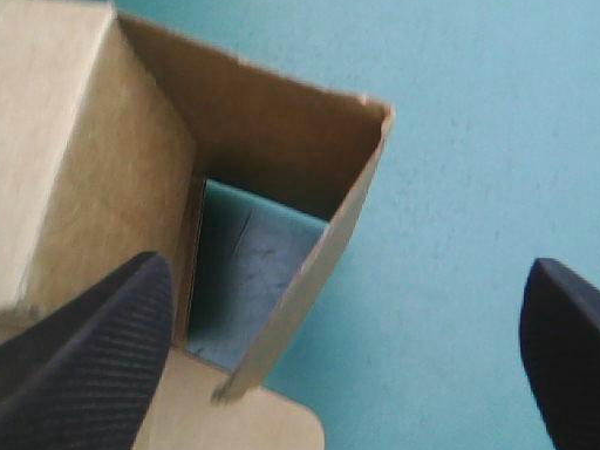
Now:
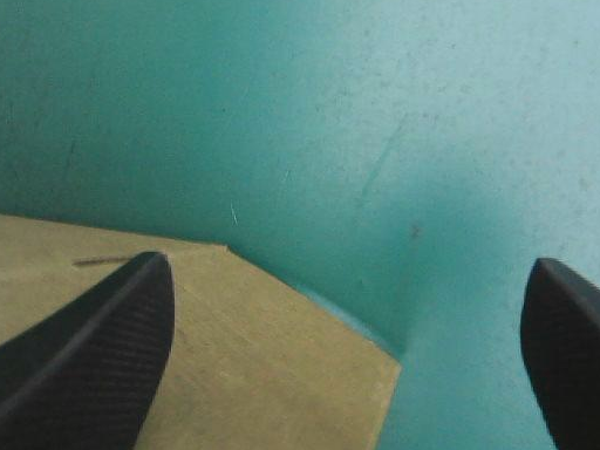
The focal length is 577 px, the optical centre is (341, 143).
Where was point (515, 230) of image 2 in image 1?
[410, 153]
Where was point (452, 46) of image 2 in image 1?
[362, 32]
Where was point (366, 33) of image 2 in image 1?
[301, 21]
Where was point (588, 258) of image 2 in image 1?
[459, 170]
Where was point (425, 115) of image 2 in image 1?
[345, 77]
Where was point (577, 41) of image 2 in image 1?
[442, 32]
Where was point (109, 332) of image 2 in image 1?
on the gripper
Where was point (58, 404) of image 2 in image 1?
on the gripper
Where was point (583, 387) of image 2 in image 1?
on the gripper
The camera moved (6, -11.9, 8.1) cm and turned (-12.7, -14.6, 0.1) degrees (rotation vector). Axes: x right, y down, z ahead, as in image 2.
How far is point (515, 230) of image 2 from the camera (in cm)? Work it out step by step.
In image 1: (410, 153)
Lens distortion: small
Without the rotation = (410, 153) rotated by (12.7, 14.6, -0.1) degrees = (571, 19)
Disparity in y = 19 - 230 = -211 px
Pixels from centre = 19 - 143 = -124 px
Depth = (focal length * move down - pixels from centre * move ahead) / disparity = (577 * (-11.9) - (-124) * 8.1) / (-211) = (-6866.3 - (-1004.4)) / (-211) = -5861.9 / (-211) = 27.8 cm
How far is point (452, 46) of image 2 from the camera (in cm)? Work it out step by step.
In image 1: (362, 32)
Lens distortion: small
Without the rotation = (362, 32) rotated by (12.7, 14.6, -0.1) degrees = (522, -118)
Disparity in y = -118 - 46 = -164 px
Pixels from centre = -118 - 143 = -261 px
Depth = (focal length * move down - pixels from centre * move ahead) / disparity = (577 * (-11.9) - (-261) * 8.1) / (-164) = (-6866.3 - (-2114.1)) / (-164) = -4752.2 / (-164) = 29.0 cm
